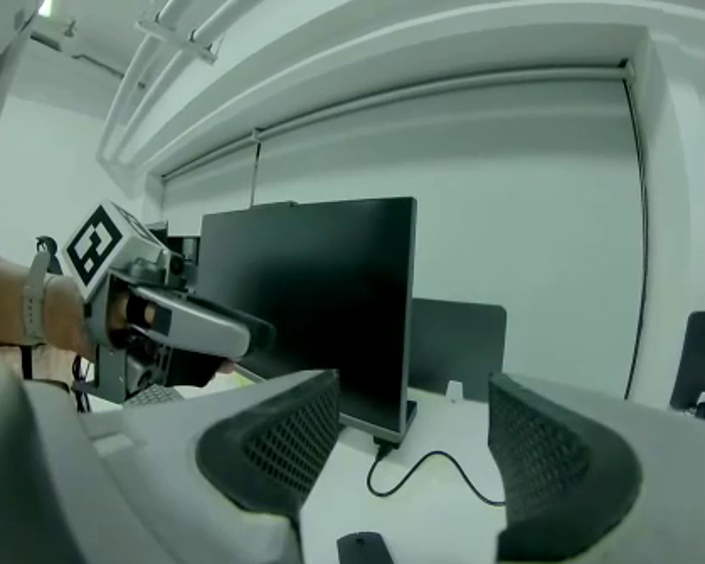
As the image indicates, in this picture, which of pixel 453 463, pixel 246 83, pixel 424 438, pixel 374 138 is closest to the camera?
pixel 453 463

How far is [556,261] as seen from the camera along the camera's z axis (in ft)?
1.952

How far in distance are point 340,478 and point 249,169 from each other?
153.6cm

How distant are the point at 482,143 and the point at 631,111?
528 millimetres

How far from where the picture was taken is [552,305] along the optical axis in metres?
0.612

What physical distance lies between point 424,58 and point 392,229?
0.780 m

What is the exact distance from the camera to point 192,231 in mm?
1914

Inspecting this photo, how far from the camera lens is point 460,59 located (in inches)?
24.09

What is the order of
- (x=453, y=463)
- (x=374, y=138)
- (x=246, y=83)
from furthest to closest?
1. (x=246, y=83)
2. (x=374, y=138)
3. (x=453, y=463)

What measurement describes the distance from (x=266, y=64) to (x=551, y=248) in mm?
1443

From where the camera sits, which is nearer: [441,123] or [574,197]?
[574,197]

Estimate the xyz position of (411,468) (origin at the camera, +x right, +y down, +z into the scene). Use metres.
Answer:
(0.084, 0.321, 0.383)

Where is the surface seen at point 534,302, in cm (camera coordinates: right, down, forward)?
(53.9, 7.4, 64.3)

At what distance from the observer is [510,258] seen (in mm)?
675

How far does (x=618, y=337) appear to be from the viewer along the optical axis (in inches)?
19.52

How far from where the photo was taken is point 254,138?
133.0cm

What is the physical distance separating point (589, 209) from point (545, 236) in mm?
161

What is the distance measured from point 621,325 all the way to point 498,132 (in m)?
0.735

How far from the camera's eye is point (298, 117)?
113.6 cm

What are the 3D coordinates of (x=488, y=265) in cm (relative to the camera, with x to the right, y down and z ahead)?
(42.1, -4.7, 71.8)

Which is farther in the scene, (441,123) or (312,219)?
(441,123)

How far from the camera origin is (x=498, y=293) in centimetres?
70.6

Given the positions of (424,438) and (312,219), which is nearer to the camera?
(312,219)
